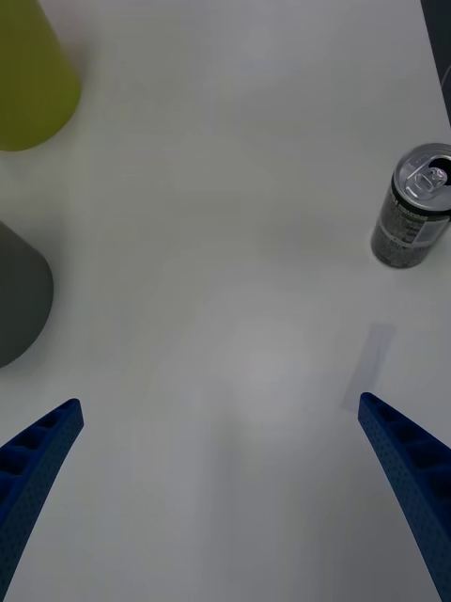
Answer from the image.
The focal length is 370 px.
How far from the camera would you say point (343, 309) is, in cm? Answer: about 33.4 cm
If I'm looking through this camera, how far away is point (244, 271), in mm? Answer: about 368 mm
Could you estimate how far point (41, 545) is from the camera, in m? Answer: about 0.332 m
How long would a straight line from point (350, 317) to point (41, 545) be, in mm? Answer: about 347 mm
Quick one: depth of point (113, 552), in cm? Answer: about 31.7 cm
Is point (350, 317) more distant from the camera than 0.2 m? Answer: yes
